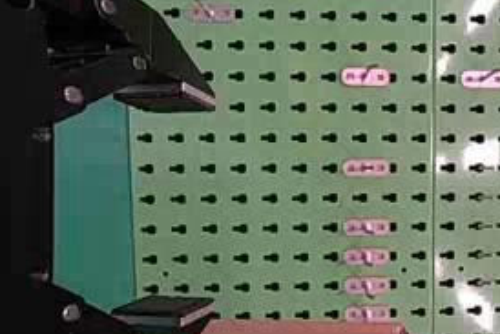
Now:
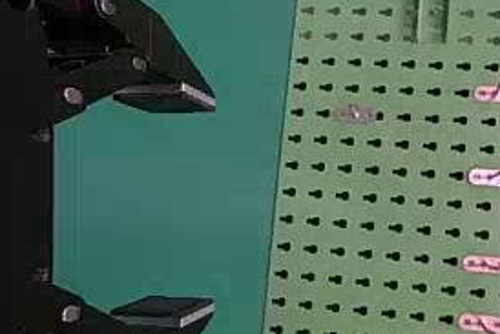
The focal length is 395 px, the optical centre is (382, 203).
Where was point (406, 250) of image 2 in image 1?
[282, 161]
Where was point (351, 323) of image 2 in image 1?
[231, 242]
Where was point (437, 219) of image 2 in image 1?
[312, 125]
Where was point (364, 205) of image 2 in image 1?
[231, 116]
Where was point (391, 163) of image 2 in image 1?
[257, 67]
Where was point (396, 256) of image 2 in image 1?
[273, 168]
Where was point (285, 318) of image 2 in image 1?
[159, 245]
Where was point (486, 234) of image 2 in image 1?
[364, 137]
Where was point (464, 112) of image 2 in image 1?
[332, 5]
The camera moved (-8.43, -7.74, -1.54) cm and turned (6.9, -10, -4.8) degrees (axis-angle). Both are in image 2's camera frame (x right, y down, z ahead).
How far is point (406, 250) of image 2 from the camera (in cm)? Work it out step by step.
In image 1: (282, 161)
Lens distortion: small
With the camera's turn undone = (282, 161) rotated by (-6.9, 10, 4.8) degrees = (355, 204)
Parallax in x = 355 - 406 = -51 px
Pixels from centre = 355 - 382 = -27 px
Depth = (focal length * move right - pixels from centre * move ahead) / parallax = (395 * (-8.43) - (-27) * (-1.54)) / (-51) = (-3329.85 - 41.58) / (-51) = -3371.43 / (-51) = 66.1 cm
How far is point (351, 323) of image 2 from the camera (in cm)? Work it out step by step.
In image 1: (231, 242)
Lens distortion: small
With the camera's turn undone = (231, 242) rotated by (-6.9, 10, 4.8) degrees = (299, 278)
Parallax in x = 299 - 351 = -52 px
Pixels from centre = 299 - 382 = -83 px
Depth = (focal length * move right - pixels from centre * move ahead) / parallax = (395 * (-8.43) - (-83) * (-1.54)) / (-52) = (-3329.85 - 127.82) / (-52) = -3457.67 / (-52) = 66.5 cm
